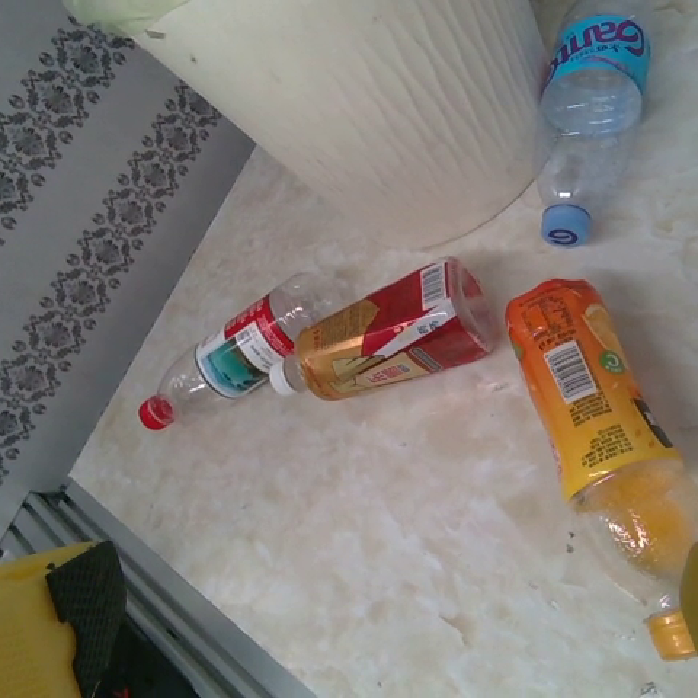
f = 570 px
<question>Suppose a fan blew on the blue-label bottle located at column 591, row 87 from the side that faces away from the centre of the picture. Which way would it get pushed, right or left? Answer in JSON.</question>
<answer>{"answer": "left"}</answer>
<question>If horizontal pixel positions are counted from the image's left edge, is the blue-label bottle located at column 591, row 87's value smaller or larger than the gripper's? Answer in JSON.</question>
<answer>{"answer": "larger"}</answer>
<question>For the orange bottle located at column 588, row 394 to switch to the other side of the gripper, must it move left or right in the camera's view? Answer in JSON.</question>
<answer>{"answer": "left"}</answer>
